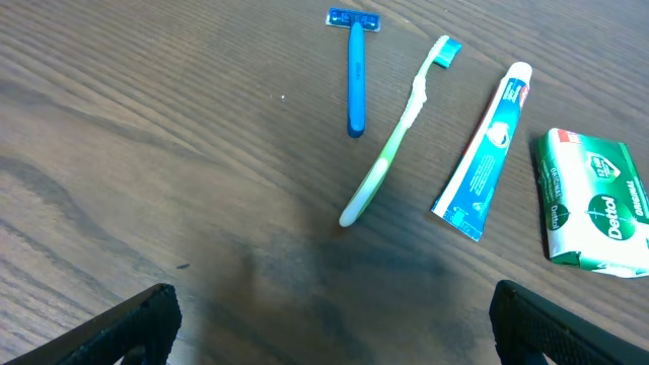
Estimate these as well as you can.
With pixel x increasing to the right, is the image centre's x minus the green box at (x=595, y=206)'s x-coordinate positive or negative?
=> Negative.
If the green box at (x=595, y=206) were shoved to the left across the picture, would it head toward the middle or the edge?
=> The middle.
